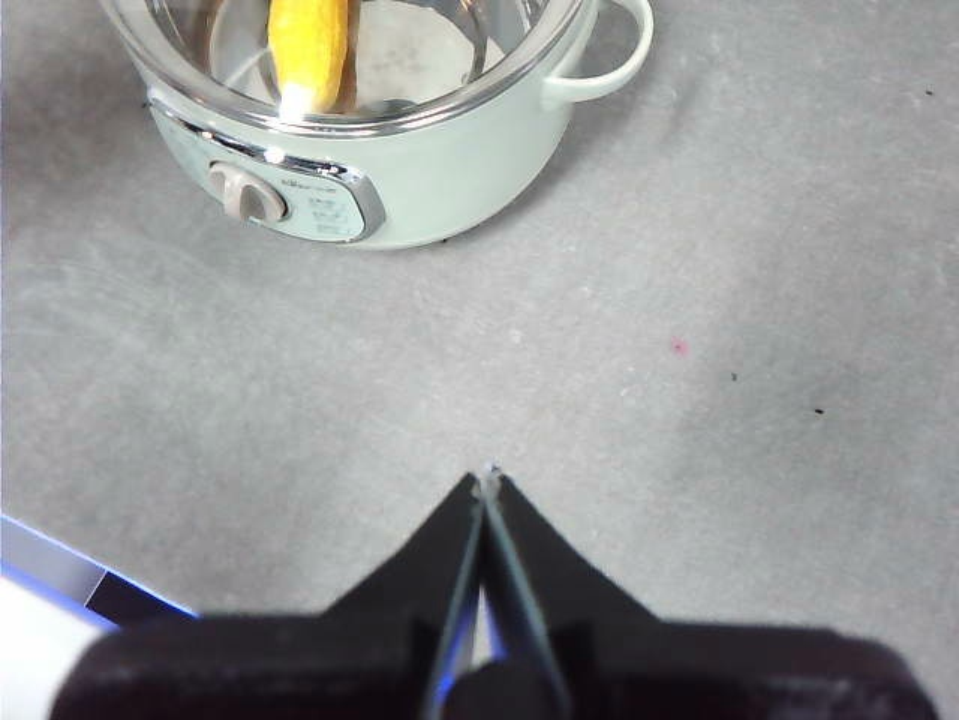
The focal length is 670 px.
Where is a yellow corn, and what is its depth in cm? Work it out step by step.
Pixel: (307, 30)
Edge pixels: (273, 57), (345, 57)
Span in the image = 345 - 273 = 72 px
Actual span ≈ 3.7 cm
Depth = focal length * actual span / span in the image = 670 * 3.7 / 72 = 34.4 cm
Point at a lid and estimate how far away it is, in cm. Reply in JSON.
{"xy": [291, 66], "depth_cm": 35.1}
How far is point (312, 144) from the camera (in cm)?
29.9
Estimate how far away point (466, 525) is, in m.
0.103
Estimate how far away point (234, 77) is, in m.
0.403
